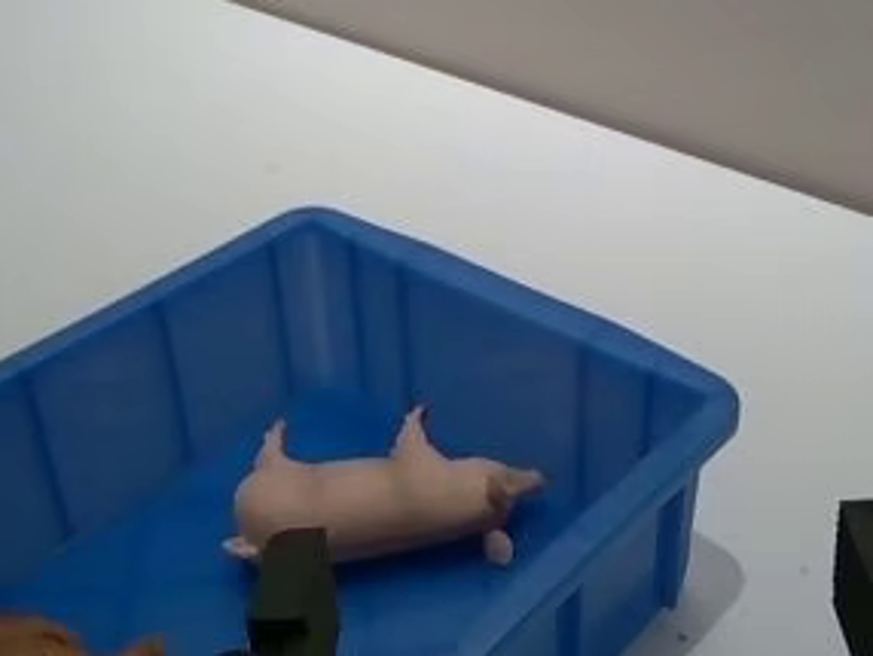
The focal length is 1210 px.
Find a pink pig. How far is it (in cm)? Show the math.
Location: (416, 498)
Opposite edges: (243, 484), (539, 487)
Apparent size = √((539 − 243)² + (487 − 484)²) = 296 px
True size ≈ 9.0 cm
Distance = focal length × true size ÷ apparent size = 1210 × 9.0 ÷ 296 = 36.8 cm
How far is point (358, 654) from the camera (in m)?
0.345
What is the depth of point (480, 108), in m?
0.646
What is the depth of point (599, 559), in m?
0.290
